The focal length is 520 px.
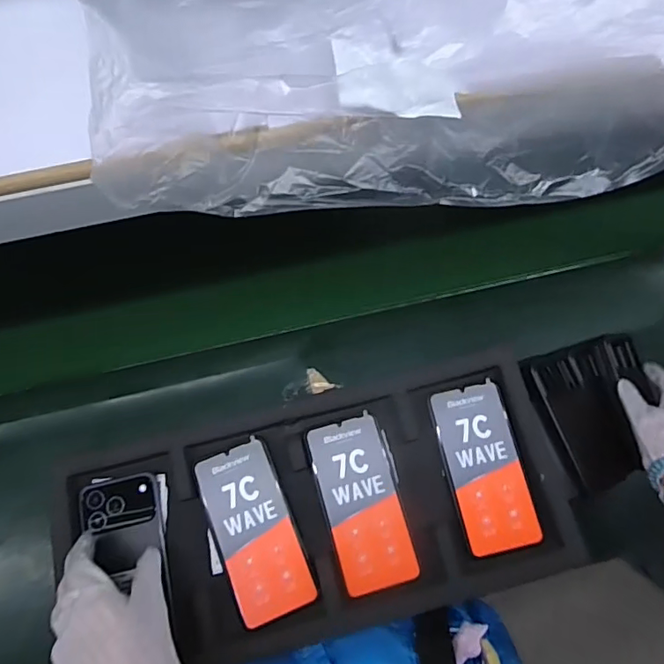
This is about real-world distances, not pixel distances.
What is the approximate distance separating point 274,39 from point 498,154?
168mm

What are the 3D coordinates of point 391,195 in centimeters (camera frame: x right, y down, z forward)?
(4.0, -9.2, 35.2)

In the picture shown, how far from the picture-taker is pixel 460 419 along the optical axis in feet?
1.76

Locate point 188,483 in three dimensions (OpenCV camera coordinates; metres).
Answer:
(-0.142, 0.149, 0.516)

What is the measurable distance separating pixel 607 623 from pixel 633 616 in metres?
0.07

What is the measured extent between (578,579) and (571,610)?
0.08 metres

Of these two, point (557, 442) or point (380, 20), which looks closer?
point (380, 20)

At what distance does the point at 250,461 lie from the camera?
52.5 cm

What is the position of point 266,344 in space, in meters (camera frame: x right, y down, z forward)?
(-0.098, 0.019, 0.781)

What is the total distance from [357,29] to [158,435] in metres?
0.56

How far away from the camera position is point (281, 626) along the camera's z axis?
485mm

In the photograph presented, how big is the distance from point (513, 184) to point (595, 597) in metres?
1.40

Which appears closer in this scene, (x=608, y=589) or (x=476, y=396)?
(x=476, y=396)

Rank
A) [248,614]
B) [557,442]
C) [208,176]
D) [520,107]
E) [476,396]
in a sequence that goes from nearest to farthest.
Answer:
[208,176] < [520,107] < [248,614] < [476,396] < [557,442]

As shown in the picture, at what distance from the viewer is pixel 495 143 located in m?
0.36

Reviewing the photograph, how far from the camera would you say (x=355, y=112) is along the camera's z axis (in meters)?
0.35

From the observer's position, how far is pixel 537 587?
4.709 ft

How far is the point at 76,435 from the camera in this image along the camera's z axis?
0.69 m

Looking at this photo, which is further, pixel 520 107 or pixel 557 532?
pixel 557 532

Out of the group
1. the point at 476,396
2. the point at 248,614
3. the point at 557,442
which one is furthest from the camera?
the point at 557,442

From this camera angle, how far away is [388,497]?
1.694 ft

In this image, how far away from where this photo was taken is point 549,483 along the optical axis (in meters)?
0.51

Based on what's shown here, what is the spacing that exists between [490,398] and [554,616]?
119.0 centimetres
